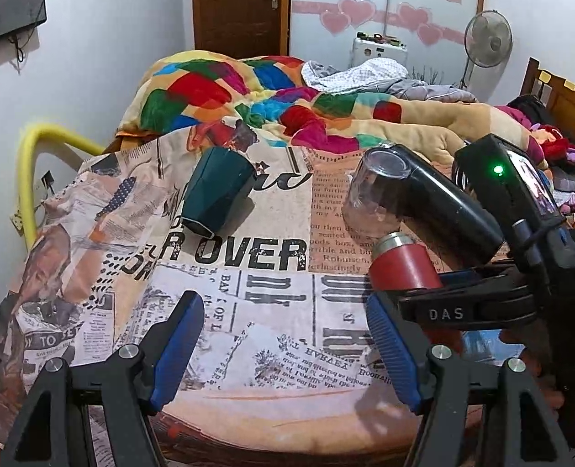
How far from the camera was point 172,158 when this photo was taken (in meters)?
0.563

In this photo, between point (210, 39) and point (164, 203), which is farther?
point (210, 39)

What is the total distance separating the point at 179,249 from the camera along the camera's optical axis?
0.297 m

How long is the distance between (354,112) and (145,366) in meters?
0.790

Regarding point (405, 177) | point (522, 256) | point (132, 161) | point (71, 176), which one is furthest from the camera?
point (71, 176)

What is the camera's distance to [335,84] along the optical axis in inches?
34.89

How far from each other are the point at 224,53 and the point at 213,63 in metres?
1.977

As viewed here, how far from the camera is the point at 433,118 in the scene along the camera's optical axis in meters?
0.648

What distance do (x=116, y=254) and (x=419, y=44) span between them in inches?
89.45

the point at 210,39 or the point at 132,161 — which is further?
the point at 210,39

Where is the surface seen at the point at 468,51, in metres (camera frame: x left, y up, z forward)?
(-1.144, 1.122, 1.200)

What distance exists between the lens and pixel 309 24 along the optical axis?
161.0cm

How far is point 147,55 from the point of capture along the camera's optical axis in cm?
156.7

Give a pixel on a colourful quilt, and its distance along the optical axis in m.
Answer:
[267, 98], 0.811 m

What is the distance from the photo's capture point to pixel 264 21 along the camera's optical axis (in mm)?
2017

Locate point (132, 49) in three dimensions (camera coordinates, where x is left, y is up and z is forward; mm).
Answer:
(1042, 1224, 1359)

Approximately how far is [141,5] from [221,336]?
2200mm

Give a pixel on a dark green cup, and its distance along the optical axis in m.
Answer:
(216, 196), 0.281 m

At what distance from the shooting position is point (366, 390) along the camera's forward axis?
198 millimetres
